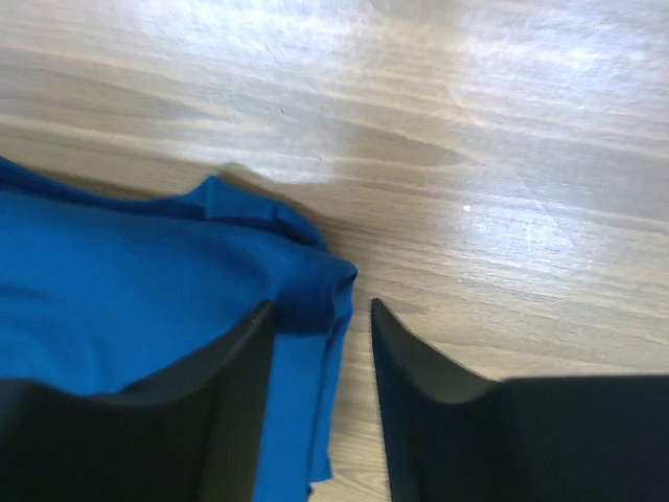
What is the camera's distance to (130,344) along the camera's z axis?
206 mm

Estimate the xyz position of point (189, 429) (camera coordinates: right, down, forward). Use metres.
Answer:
(-0.022, 0.027, 0.061)

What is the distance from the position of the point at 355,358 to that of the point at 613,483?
19.1 cm

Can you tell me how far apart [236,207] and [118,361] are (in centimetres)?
11.1

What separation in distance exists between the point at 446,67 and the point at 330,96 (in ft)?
0.144

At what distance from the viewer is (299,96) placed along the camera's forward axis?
0.524 ft

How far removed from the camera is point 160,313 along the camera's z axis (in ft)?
0.593

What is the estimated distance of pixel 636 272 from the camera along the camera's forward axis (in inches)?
6.58

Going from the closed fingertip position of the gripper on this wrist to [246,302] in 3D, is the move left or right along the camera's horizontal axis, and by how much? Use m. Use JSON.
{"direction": "left", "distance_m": 0.033}

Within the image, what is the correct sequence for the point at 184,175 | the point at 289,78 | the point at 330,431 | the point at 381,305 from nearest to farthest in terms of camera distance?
1. the point at 381,305
2. the point at 289,78
3. the point at 184,175
4. the point at 330,431

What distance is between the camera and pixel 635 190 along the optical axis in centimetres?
15.3

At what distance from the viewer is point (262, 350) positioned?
119mm

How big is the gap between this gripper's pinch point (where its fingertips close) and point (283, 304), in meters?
0.040

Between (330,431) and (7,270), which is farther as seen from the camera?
(330,431)

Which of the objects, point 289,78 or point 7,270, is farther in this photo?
point 7,270

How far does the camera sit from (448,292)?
18.8cm

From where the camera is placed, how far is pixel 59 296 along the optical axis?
0.191 m

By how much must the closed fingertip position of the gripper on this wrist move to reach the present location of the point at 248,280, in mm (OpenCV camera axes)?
(-31, -8, 22)

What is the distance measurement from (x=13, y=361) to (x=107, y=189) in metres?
0.117

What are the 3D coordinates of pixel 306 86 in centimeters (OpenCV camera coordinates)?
(-1.2, -6.4, 15.7)

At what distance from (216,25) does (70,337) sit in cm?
16.9

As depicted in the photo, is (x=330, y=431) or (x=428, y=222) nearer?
(x=428, y=222)

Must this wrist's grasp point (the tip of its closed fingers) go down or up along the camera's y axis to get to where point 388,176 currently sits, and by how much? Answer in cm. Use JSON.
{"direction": "up", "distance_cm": 5.1}

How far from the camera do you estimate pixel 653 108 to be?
0.140 meters

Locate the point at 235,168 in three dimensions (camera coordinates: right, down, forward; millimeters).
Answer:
(-44, -37, 179)

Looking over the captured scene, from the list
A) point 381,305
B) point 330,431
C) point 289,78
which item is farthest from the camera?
point 330,431
